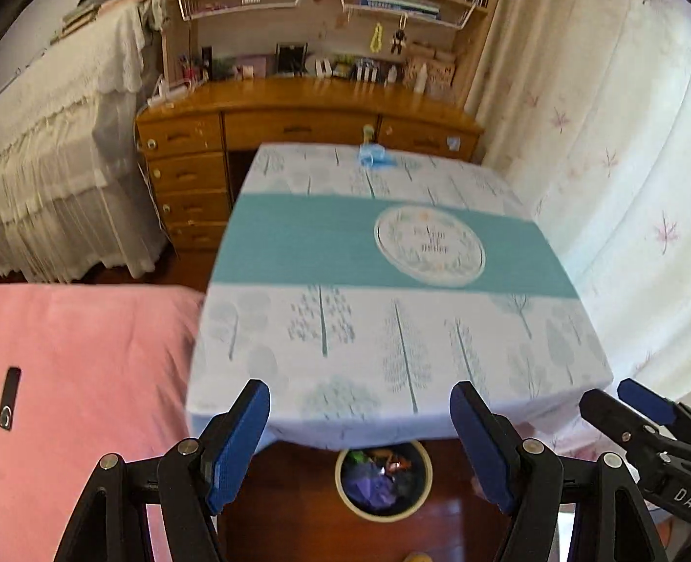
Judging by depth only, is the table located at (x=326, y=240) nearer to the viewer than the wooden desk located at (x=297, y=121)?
yep
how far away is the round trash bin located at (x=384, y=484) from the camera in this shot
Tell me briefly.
Looks like 26.7in.
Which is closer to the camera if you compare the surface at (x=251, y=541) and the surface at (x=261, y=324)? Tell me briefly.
The closer one is the surface at (x=261, y=324).
